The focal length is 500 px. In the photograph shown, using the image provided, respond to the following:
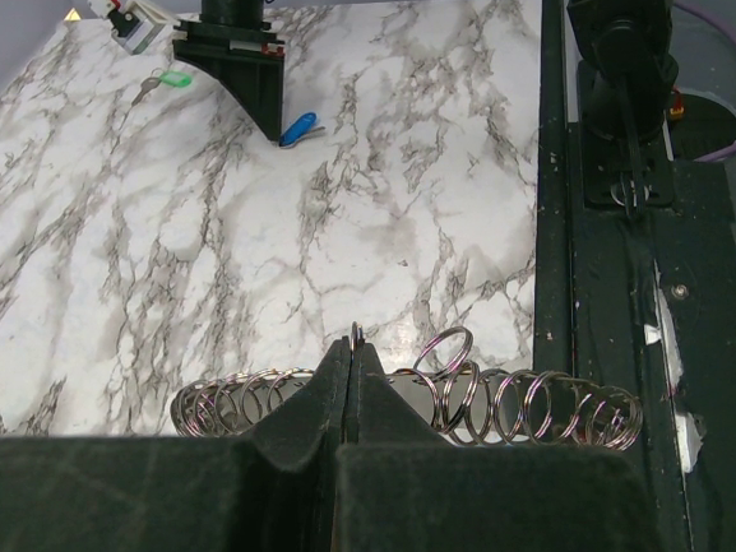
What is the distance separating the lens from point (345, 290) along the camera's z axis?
0.422 m

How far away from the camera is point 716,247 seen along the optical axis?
15.14 inches

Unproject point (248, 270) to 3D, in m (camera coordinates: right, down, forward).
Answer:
(-0.107, -0.004, 0.450)

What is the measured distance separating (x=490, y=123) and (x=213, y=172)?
0.955ft

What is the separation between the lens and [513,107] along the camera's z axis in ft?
1.686

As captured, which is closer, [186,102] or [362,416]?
[362,416]

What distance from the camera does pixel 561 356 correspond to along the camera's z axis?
36.3cm

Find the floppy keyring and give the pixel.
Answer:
(459,334)

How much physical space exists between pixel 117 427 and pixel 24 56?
0.647 meters

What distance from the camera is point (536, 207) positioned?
1.440 ft

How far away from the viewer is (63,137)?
615 mm

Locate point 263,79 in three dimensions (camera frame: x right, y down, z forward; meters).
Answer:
(-0.102, -0.192, 0.495)

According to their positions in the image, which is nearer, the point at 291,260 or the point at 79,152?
the point at 291,260

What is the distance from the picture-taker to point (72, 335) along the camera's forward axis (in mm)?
442

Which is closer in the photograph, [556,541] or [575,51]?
[556,541]

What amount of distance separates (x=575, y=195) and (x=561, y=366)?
0.541 feet

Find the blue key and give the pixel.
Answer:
(300,129)

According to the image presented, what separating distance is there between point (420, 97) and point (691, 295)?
1.086 ft

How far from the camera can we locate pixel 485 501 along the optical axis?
0.101ft
